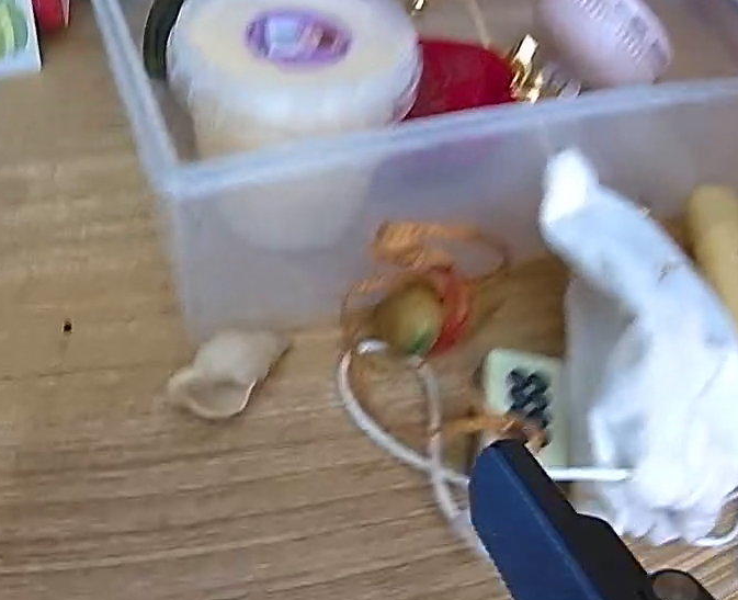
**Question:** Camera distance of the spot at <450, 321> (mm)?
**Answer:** I'd say 186 millimetres.

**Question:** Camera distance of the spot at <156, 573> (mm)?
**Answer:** I'd say 145 millimetres.

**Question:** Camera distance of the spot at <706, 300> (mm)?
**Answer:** I'd say 162 millimetres.

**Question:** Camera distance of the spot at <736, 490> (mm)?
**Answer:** I'd say 190 millimetres.

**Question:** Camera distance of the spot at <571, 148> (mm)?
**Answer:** I'd say 174 millimetres.

